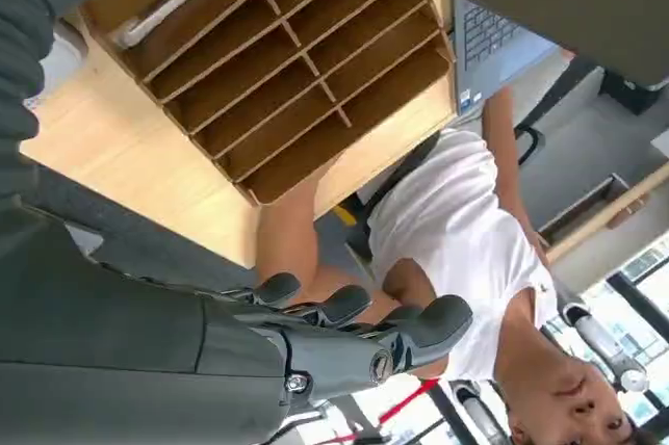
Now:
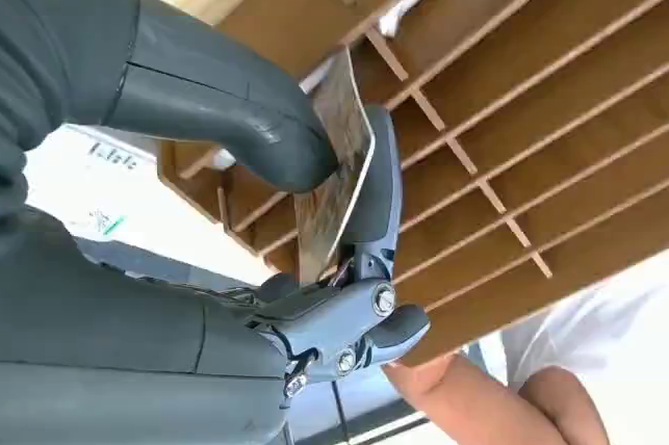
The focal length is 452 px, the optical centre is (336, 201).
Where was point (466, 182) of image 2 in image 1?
[294, 52]
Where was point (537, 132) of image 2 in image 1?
[330, 21]
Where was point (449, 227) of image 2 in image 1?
[286, 87]
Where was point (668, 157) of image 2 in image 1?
[399, 44]
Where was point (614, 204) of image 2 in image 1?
[375, 70]
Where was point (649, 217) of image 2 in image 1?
[396, 85]
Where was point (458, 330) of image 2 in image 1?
[296, 168]
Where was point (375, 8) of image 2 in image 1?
out of view
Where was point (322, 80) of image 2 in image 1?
out of view
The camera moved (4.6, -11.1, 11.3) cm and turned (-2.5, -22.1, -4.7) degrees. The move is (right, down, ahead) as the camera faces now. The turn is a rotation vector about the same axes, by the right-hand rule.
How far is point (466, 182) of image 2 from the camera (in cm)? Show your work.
Match in image 1: (294, 52)
Lens distortion: small
With the camera's turn undone = (294, 52) rotated by (2.5, 22.1, 4.7) degrees = (487, 27)
Disparity in y = 27 - 182 = -155 px
Pixels from centre = 27 - 201 = -174 px
Depth = (focal length · move down - pixels from centre · move ahead) / disparity = (452 · (-11.1) - (-174) · 11.3) / (-155) = (-5017.2 - (-1966.2)) / (-155) = -3051 / (-155) = 19.7 cm
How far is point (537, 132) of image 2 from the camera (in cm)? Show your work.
Match in image 1: (330, 21)
Lens distortion: small
With the camera's turn undone = (330, 21) rotated by (2.5, 22.1, 4.7) degrees = (532, -10)
Disparity in y = -10 - 132 = -142 px
Pixels from centre = -10 - 201 = -211 px
Depth = (focal length · move down - pixels from centre · move ahead) / disparity = (452 · (-11.1) - (-211) · 11.3) / (-142) = (-5017.2 - (-2384.3)) / (-142) = -2632.9 / (-142) = 18.5 cm
